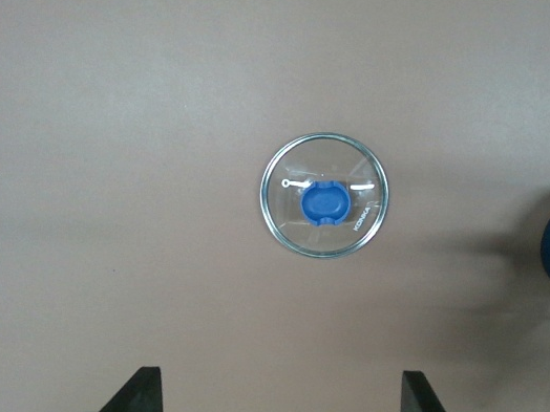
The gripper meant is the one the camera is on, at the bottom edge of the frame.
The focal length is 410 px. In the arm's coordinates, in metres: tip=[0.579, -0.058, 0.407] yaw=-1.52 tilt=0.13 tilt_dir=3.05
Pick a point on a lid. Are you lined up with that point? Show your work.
Lid: pixel (325, 196)
Spot straight below the gripper: (305, 221)
Gap right in the image ≈ 0.027 m
Gap up in the image ≈ 0.041 m
Image right, in the arm's axes = (cos(yaw), sin(yaw)) = (cos(-1.52), sin(-1.52)) = (0.051, -0.999)
Image up, in the arm's axes = (-sin(yaw), cos(yaw)) = (0.999, 0.051)
Move = gap right × image right + gap up × image up = 0.027 × (0.051, -0.999) + 0.041 × (0.999, 0.051) = (0.042, -0.025) m
New position = tip + move = (0.579, -0.058) + (0.042, -0.025) = (0.621, -0.083) m
Length of the move = √(0.042² + (-0.025)²) = 0.049 m
Lined up (within 0.02 m)? 0.049 ≥ 0.02, so no
